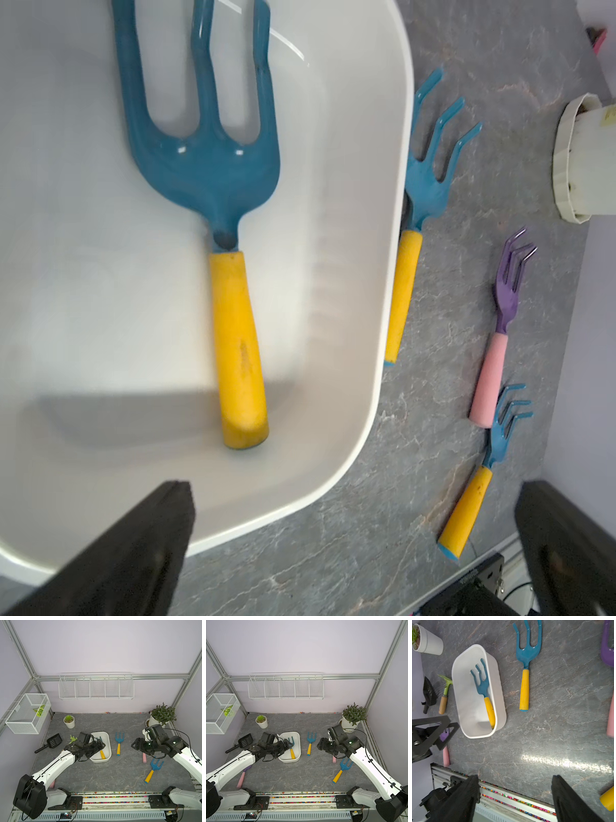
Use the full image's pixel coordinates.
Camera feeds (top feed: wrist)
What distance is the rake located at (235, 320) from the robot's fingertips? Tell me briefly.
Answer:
Roughly 10.9 cm.
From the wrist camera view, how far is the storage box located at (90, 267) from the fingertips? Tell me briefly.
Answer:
Roughly 14.6 cm.
